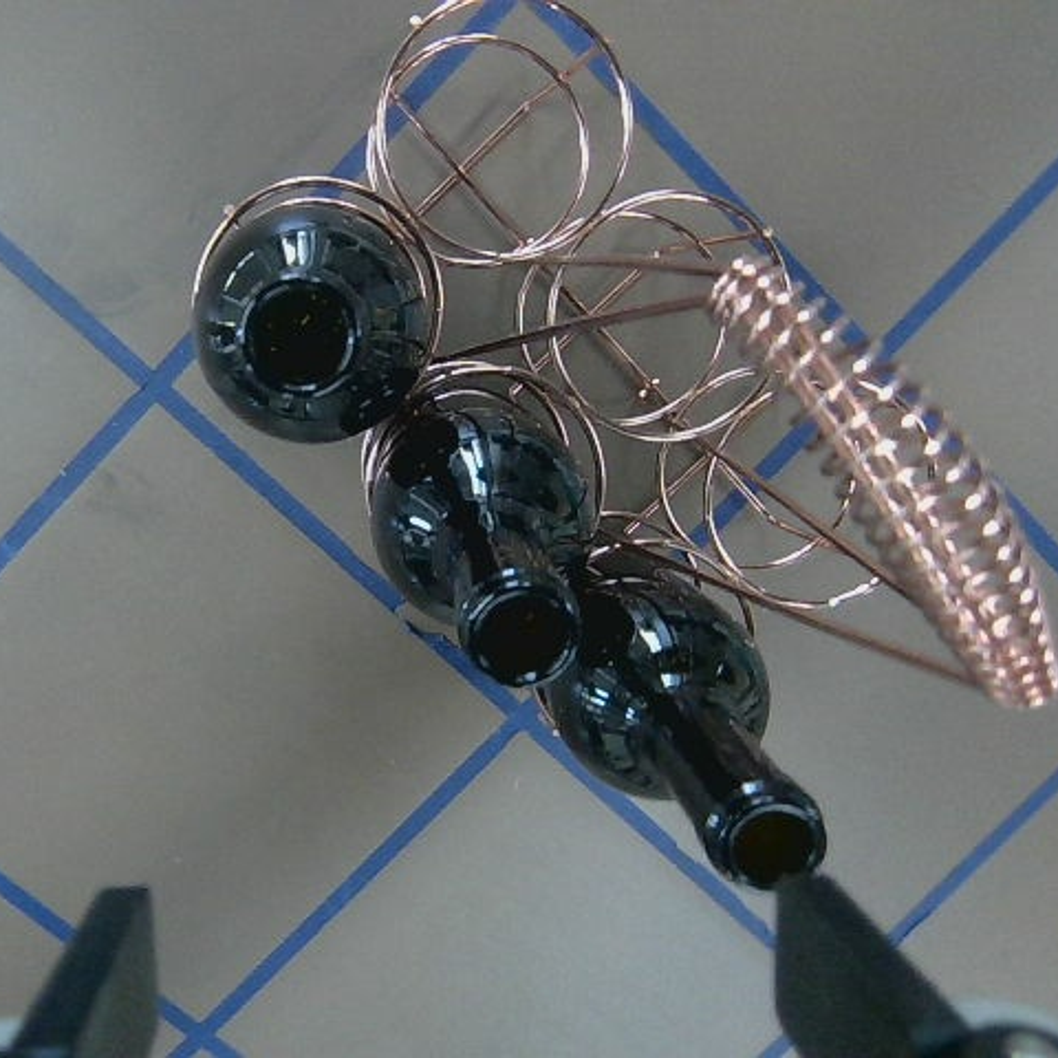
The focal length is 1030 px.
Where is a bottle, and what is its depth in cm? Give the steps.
Pixel: (657, 706)
Opposite edges: (643, 794), (755, 650)
Span in the image = √((755 - 643)² + (794 - 650)²) = 182 px
Actual span ≈ 5.9 cm
Depth = focal length · actual span / span in the image = 1030 · 5.9 / 182 = 33.4 cm
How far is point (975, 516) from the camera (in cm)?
15.4
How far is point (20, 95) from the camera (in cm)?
43.9
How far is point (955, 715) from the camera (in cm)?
51.8
